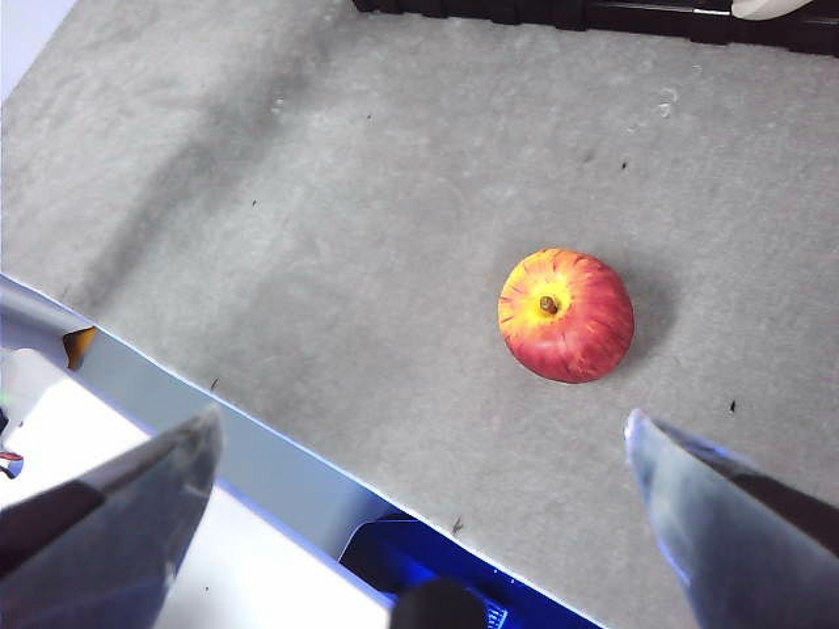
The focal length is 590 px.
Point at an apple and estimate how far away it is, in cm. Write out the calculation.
Location: (566, 320)
Opposite edges: (500, 299), (632, 332)
Size in pixels = sqrt((632 - 500)^2 + (332 - 299)^2) = 136 px
Actual size ≈ 6.9 cm
Depth = focal length * actual size / size in pixels = 590 * 6.9 / 136 = 29.9 cm
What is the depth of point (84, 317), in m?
0.532
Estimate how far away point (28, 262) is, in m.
0.597
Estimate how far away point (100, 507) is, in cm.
8.8
